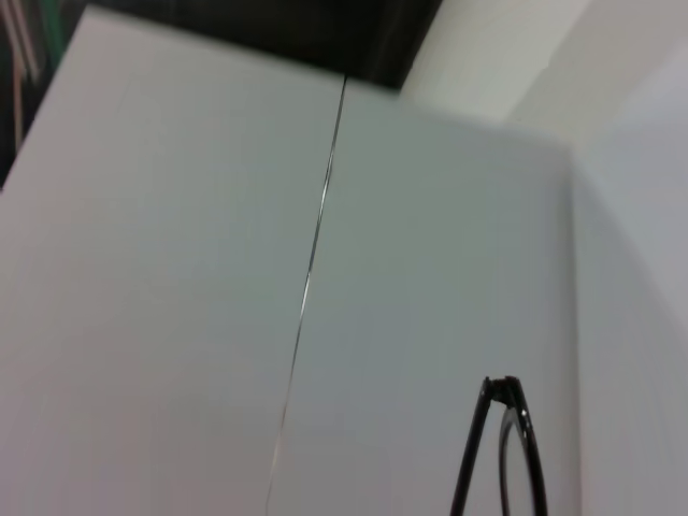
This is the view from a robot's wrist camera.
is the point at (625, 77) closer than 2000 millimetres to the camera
Yes
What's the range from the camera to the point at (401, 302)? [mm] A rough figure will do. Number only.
855
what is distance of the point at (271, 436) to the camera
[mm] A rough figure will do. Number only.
731
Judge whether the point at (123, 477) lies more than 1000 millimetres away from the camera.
No
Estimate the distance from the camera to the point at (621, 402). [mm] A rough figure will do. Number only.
734
